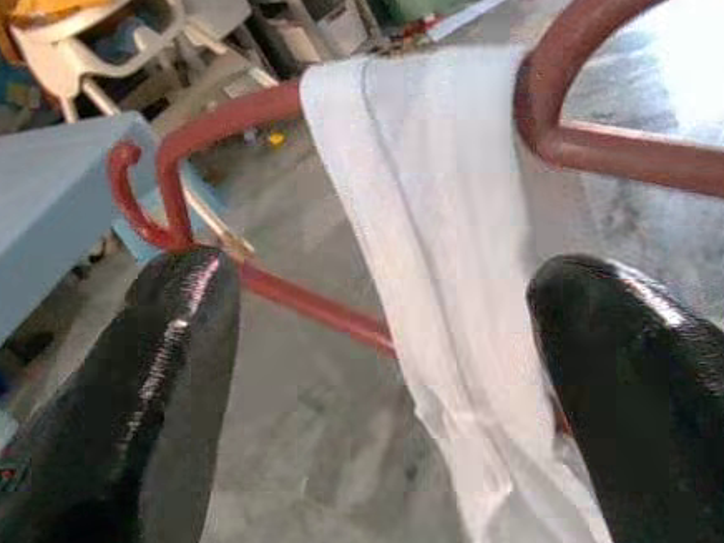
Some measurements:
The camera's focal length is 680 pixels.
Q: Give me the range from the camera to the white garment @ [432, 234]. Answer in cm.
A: 17 cm.
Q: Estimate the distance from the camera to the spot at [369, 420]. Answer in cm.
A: 110 cm.
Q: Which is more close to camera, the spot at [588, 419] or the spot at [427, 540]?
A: The spot at [588, 419].
